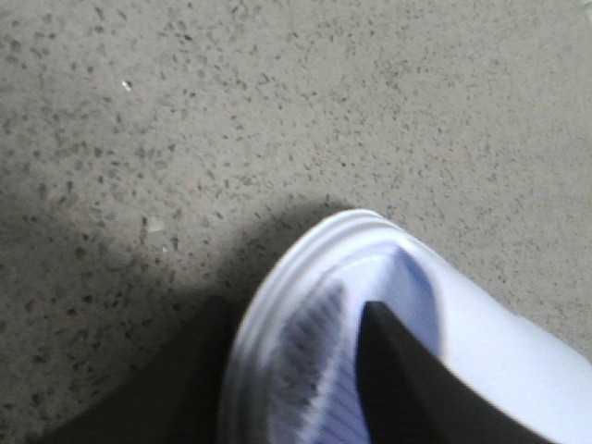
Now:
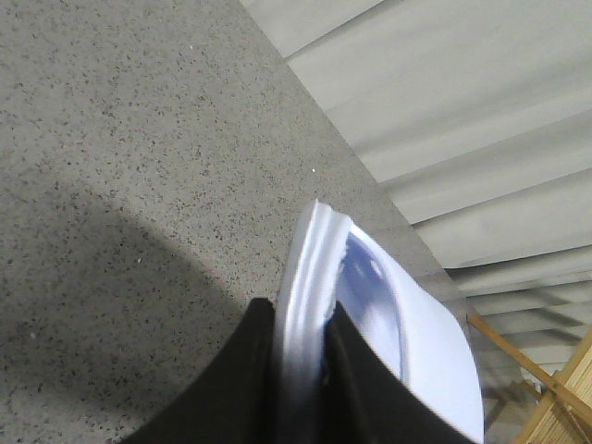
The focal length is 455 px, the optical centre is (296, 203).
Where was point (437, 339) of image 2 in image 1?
moved
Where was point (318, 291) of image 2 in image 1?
moved
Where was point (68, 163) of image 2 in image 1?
[343, 164]
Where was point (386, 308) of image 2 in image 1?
moved
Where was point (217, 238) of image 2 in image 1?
[499, 277]
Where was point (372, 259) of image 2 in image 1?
moved
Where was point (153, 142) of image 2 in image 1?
[440, 130]
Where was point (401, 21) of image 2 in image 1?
out of view
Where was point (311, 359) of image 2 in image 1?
moved
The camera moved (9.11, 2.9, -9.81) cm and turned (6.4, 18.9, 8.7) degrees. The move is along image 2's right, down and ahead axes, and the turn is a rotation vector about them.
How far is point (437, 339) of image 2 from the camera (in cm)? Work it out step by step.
Match in image 1: it moved, so can't triangulate
Depth by eye ~ 15.4 cm
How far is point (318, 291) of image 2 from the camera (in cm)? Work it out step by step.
Match in image 1: it moved, so can't triangulate
Depth by eye ~ 9.7 cm
